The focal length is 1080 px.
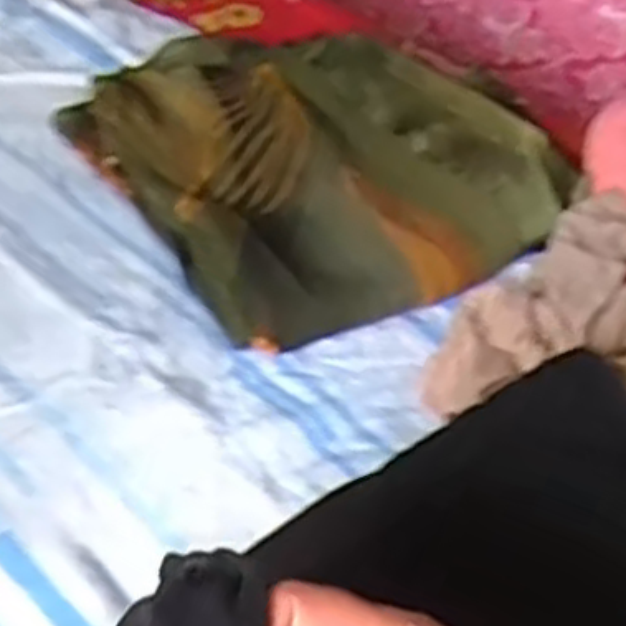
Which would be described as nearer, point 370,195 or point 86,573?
point 86,573

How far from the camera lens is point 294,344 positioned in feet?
2.120

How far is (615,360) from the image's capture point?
1.984 feet

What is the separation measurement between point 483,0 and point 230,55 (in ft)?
1.978

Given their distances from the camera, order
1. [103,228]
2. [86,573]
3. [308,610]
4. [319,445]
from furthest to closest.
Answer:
[103,228]
[319,445]
[86,573]
[308,610]

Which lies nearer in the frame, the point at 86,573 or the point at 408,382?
the point at 86,573

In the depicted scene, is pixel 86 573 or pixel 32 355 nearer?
pixel 86 573

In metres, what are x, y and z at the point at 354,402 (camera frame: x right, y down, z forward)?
(0.024, 0.052, 0.626)

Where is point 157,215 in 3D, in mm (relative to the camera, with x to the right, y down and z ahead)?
(-100, -61, 704)

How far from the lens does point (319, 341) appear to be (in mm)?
652

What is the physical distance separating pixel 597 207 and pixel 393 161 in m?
0.141

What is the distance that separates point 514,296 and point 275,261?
5.64 inches

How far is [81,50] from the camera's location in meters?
0.842

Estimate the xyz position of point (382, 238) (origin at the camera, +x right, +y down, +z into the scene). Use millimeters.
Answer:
(44, -46, 701)

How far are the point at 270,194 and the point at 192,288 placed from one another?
0.303ft

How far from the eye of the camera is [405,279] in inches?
26.78

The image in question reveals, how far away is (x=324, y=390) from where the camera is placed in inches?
24.66

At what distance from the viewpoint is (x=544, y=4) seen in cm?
130.6

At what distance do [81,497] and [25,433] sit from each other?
0.050 meters

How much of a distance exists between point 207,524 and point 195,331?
140 mm

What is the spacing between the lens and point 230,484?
0.580 metres

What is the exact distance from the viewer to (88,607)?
0.522m

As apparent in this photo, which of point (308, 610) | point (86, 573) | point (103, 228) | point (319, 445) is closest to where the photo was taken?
point (308, 610)
